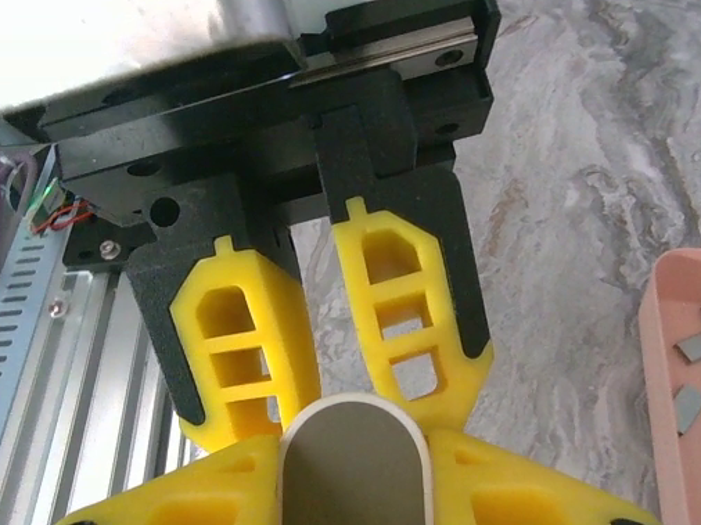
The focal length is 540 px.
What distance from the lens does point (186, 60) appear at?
4.6 cm

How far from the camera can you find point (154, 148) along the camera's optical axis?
0.105 m

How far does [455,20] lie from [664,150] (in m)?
0.353

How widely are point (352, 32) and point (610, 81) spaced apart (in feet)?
1.345

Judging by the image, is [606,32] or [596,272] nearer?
[596,272]

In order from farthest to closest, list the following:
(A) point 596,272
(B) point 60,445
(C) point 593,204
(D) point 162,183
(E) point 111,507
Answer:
(C) point 593,204
(A) point 596,272
(B) point 60,445
(D) point 162,183
(E) point 111,507

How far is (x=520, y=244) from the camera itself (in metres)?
0.356

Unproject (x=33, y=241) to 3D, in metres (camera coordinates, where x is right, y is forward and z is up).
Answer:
(-0.233, 0.393, 0.015)

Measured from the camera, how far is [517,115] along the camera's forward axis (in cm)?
42.7

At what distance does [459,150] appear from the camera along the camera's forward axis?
41.0 cm

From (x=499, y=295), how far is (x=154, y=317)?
26.3 cm

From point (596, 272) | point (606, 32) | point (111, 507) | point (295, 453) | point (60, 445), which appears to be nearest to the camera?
point (111, 507)

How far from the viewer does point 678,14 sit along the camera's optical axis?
48.5 centimetres

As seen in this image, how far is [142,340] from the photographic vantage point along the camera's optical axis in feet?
1.118

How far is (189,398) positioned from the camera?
0.110 meters

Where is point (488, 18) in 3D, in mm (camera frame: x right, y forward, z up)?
(28, 108, 49)

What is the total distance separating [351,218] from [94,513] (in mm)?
63

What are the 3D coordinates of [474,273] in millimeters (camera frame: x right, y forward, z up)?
(24, 106, -2)

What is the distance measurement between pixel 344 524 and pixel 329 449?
0.012m

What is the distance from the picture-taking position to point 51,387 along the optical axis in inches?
12.82

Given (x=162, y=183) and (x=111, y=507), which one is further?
(x=162, y=183)
